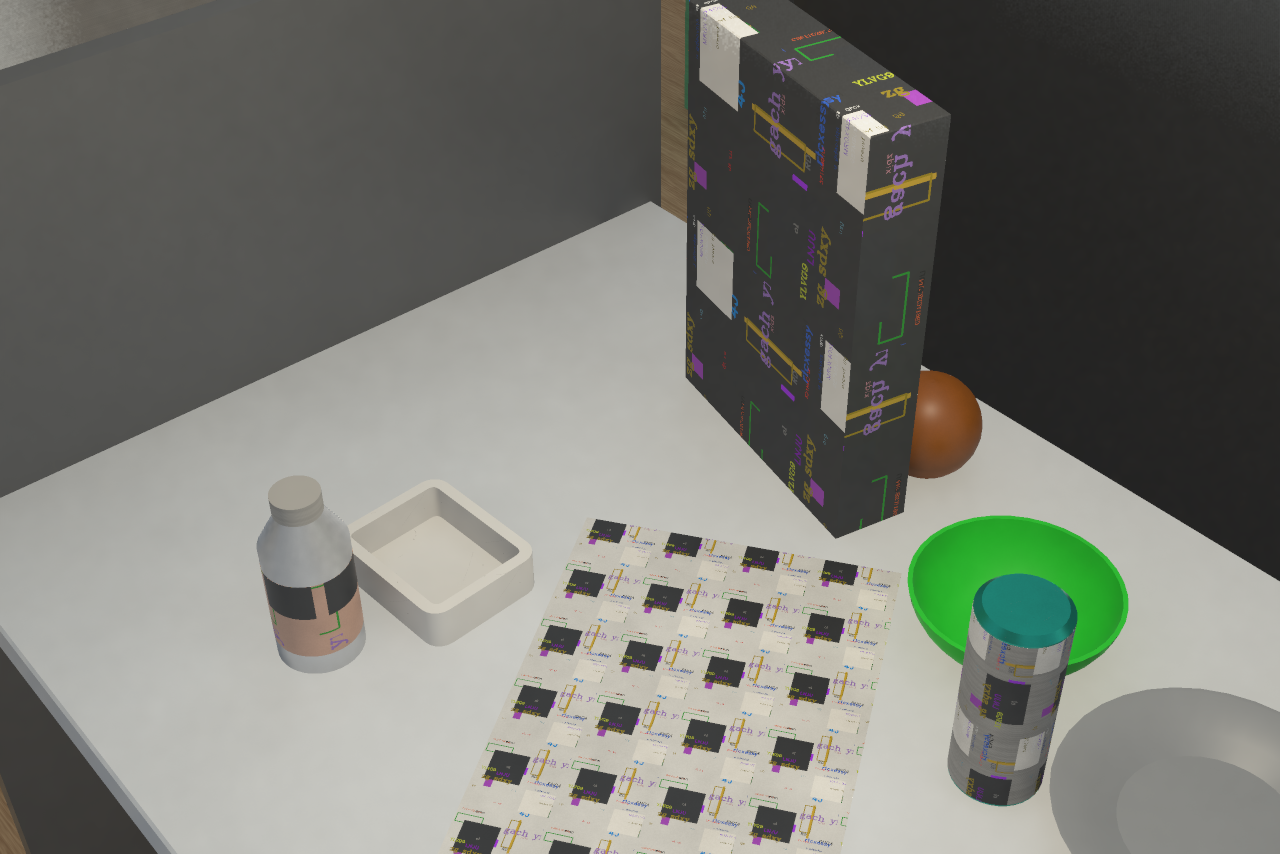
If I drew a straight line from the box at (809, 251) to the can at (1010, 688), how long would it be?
29.5 centimetres
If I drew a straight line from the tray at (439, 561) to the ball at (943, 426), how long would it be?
33.9 centimetres
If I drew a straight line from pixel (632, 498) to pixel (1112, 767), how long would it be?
36.1 centimetres
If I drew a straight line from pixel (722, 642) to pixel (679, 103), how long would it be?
191.5 centimetres
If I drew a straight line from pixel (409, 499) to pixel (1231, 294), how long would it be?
61.5 centimetres
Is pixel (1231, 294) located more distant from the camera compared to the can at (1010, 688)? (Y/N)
Y
